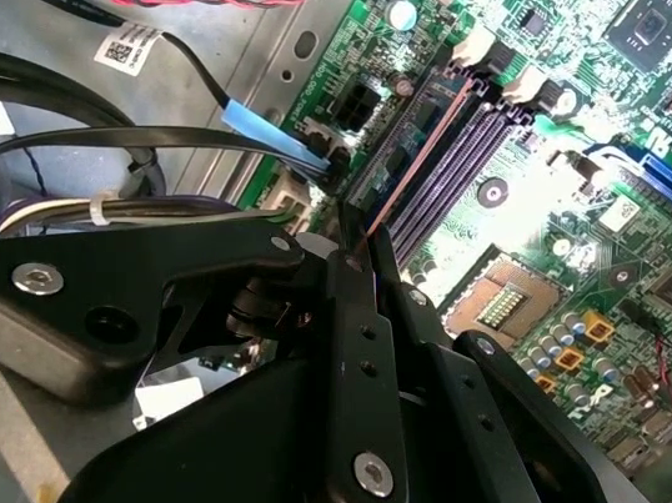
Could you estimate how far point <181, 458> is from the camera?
Roughly 6.2cm.
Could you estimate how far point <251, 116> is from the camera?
Roughly 14.9cm.
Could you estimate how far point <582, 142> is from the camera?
Roughly 17.9cm.
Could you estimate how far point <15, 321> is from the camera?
Roughly 6.3cm.
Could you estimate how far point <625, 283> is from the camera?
Roughly 21.2cm.
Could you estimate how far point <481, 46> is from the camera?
Roughly 14.2cm.
